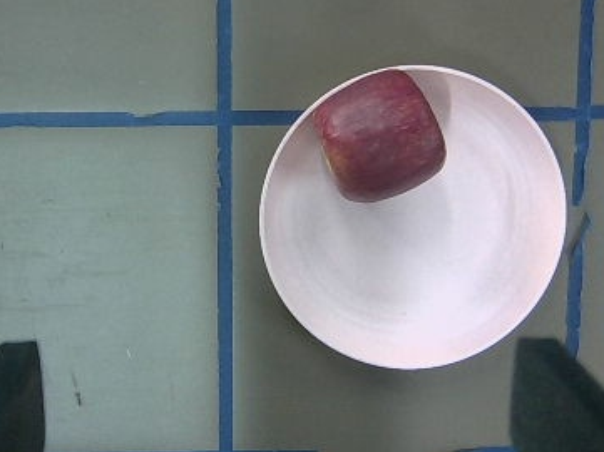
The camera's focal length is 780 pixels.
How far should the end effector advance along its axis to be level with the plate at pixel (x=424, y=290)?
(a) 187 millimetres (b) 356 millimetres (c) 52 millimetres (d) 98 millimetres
(b) 356 millimetres
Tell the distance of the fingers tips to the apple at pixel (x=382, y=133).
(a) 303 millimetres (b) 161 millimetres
(a) 303 millimetres
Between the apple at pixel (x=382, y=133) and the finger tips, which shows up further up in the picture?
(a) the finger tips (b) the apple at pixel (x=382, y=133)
(b) the apple at pixel (x=382, y=133)
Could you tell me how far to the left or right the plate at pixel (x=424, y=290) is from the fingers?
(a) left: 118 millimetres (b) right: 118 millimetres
(b) right: 118 millimetres
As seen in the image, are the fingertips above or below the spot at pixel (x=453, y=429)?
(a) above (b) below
(a) above
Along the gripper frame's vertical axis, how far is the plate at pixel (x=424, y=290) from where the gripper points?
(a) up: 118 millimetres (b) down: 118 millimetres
(b) down: 118 millimetres
